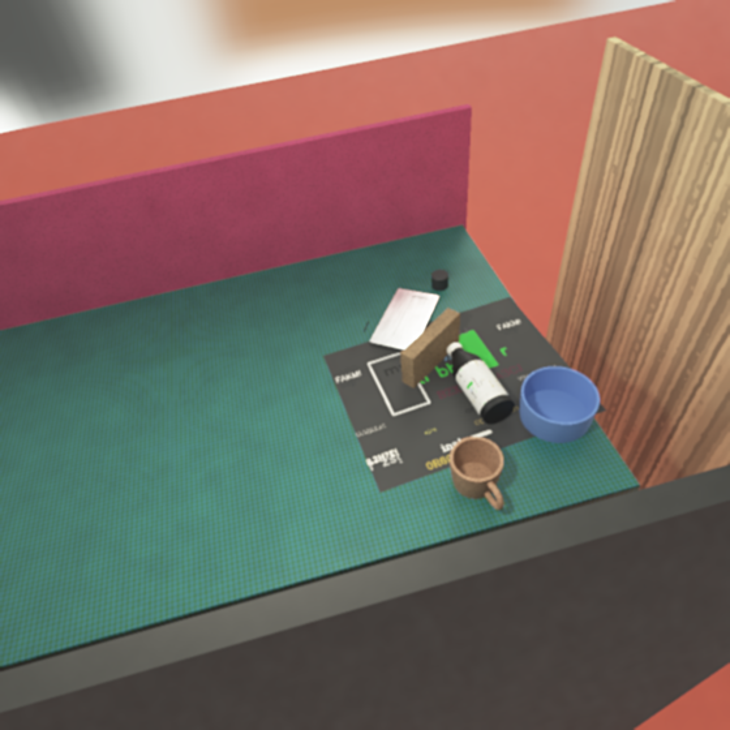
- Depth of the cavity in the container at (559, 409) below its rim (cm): 6
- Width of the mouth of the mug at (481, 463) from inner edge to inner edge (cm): 8
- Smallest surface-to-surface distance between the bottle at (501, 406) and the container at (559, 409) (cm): 1
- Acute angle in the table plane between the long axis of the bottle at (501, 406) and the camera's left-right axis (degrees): 69
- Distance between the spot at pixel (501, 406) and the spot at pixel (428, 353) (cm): 18
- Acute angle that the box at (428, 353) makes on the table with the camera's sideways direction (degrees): 49
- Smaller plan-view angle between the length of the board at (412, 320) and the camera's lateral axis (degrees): 68
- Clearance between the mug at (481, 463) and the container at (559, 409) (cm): 10
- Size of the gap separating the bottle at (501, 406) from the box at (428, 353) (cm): 1
